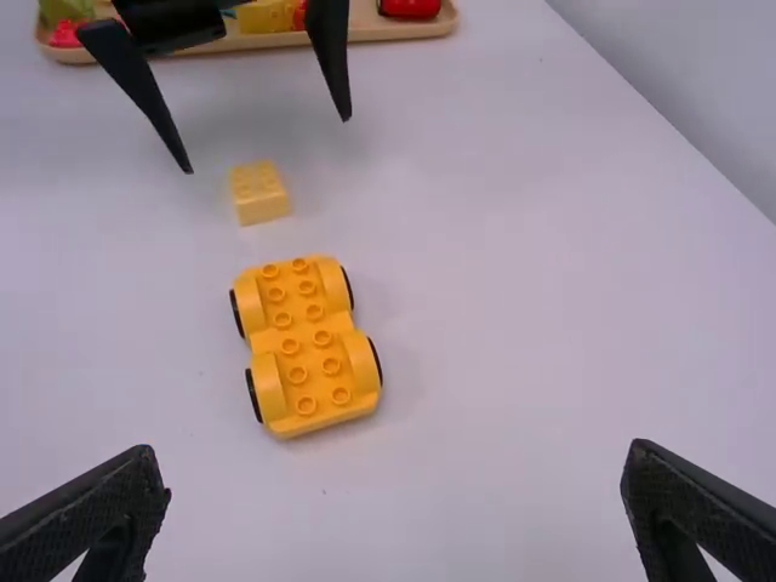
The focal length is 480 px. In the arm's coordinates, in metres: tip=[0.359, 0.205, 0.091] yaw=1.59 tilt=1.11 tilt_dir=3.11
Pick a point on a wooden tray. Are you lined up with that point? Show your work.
Wooden tray: pixel (370, 27)
Where the gripper would land, going straight down: (366, 567)
Offset right in the picture ~ -0.010 m
Offset up in the picture ~ 0.435 m
Picture right, in the arm's axes = (cos(yaw), sin(yaw)) = (cos(1.59), sin(1.59)) = (-0.019, 1.000)
Picture up, in the arm's axes = (-sin(yaw), cos(yaw)) = (-1.000, -0.019)
Move = offset right * picture right + offset up * picture up = -0.010 * (-0.019, 1.000) + 0.435 * (-1.000, -0.019) = (-0.435, -0.018) m
Goal = tip + move = (0.359, 0.205) + (-0.435, -0.018) = (-0.076, 0.187) m
Distance to move = sqrt((-0.435)**2 + (-0.018)**2) = 0.435 m
Lined up (within 0.02 m)? 0.435 >= 0.02, so no
